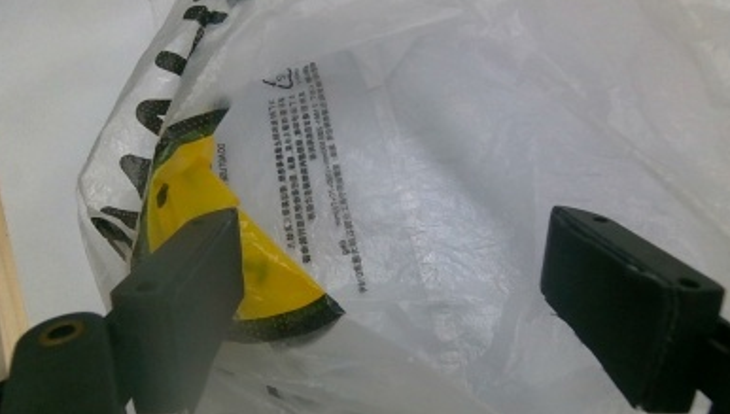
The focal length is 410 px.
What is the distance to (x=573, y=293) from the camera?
0.282ft

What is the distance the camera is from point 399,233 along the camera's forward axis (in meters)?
0.16

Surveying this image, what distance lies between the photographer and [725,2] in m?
0.21

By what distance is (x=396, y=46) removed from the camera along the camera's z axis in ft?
0.68

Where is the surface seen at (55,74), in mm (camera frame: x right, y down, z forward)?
(-172, -74, 223)

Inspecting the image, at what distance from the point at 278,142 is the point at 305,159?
0.02 meters

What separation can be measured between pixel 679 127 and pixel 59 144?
11.52 inches

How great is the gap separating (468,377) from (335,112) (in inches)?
4.89

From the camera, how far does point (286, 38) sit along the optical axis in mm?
213

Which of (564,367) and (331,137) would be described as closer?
(564,367)

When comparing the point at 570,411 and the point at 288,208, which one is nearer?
the point at 570,411

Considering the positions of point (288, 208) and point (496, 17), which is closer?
point (288, 208)

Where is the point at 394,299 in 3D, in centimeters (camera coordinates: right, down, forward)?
(1.1, 3.4, 15.3)

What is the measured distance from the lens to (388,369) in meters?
0.14

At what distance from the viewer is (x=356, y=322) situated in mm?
146

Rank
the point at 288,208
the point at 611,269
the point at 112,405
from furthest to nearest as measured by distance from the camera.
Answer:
the point at 288,208, the point at 611,269, the point at 112,405

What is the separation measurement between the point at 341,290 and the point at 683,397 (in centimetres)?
10.7

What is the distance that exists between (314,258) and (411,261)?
3.8 centimetres

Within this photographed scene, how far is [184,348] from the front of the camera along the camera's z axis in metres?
0.06

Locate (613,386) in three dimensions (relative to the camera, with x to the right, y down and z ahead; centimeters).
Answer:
(8.5, 6.1, 14.1)

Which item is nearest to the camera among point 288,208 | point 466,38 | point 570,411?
point 570,411

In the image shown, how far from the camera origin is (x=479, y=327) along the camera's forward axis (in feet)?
0.49

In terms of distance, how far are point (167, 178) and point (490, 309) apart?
116mm
